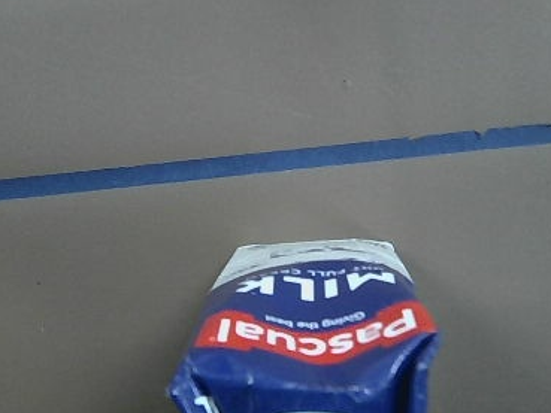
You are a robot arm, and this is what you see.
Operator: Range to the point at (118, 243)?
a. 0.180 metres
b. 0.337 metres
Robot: b.
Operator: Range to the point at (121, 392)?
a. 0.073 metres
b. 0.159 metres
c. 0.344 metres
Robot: c.
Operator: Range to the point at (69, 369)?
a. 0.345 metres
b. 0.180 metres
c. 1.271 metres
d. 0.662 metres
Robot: a.
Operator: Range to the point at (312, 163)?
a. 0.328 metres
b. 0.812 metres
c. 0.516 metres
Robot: a.
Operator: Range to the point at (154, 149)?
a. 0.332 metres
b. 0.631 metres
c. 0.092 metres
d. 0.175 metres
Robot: a.
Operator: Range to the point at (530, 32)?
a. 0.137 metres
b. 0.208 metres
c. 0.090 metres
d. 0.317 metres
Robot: d.
